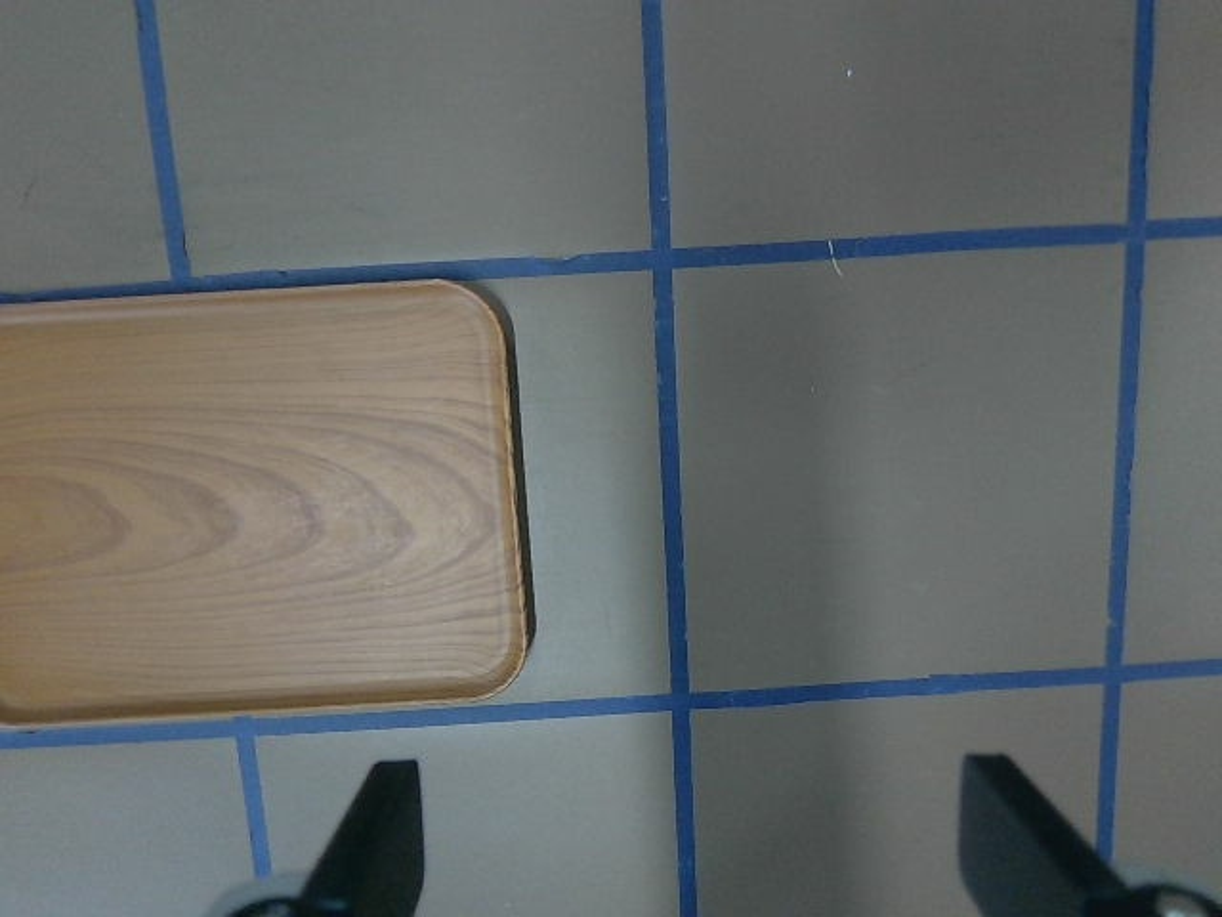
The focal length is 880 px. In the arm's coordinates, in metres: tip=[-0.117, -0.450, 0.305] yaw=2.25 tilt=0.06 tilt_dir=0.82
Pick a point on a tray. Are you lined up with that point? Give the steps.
Tray: pixel (251, 497)
Where the gripper would land: (634, 471)
Offset right in the image ≈ -0.202 m
Offset up in the image ≈ -0.011 m
Image right, in the arm's axes = (cos(yaw), sin(yaw)) = (cos(2.25), sin(2.25)) = (-0.628, 0.778)
Image up, in the arm's axes = (-sin(yaw), cos(yaw)) = (-0.778, -0.628)
Move = offset right · image right + offset up · image up = -0.202 · (-0.628, 0.778) + (-0.011) · (-0.778, -0.628) = (0.135, -0.150) m
New position = tip + move = (-0.117, -0.450) + (0.135, -0.150) = (0.018, -0.600) m
Length of the move = √(0.135² + (-0.150)²) = 0.202 m
Lined up (within 0.02 m)? 0.202 ≥ 0.02, so no
